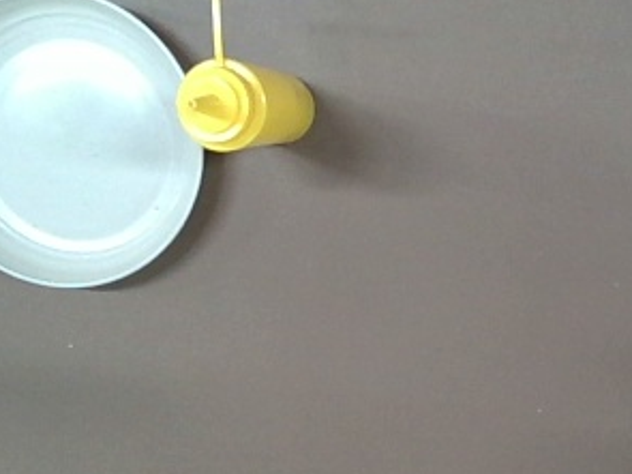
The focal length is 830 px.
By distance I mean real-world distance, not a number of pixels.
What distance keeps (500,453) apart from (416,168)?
212 millimetres

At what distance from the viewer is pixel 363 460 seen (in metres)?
0.60

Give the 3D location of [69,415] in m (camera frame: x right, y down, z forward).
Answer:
(-0.179, 0.132, 0.637)

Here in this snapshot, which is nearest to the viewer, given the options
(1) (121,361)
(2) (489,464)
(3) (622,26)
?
(3) (622,26)

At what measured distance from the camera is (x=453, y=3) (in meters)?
0.55

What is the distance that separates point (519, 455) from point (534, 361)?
2.80 inches

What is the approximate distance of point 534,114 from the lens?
1.783 feet

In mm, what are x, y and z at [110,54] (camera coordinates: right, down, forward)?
(-135, -121, 587)

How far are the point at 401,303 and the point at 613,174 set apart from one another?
0.556ft

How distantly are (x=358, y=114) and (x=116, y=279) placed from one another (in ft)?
0.69

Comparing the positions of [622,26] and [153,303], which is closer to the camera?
[622,26]

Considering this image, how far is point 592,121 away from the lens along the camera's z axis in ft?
1.76

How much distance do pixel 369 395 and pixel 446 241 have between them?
124mm

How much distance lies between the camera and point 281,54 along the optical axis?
571 millimetres

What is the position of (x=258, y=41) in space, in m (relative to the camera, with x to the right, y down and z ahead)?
(-0.036, -0.130, 0.573)

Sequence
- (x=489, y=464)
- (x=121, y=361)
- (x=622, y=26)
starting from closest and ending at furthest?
(x=622, y=26) → (x=489, y=464) → (x=121, y=361)

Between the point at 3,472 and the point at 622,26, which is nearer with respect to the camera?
the point at 622,26

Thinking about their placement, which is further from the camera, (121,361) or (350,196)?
(121,361)

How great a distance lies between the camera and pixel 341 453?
23.62 inches

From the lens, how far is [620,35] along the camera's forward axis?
52.8cm

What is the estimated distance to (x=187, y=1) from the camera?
1.900ft

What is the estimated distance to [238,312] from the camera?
0.60 m

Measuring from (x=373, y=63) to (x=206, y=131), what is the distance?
17.2 centimetres
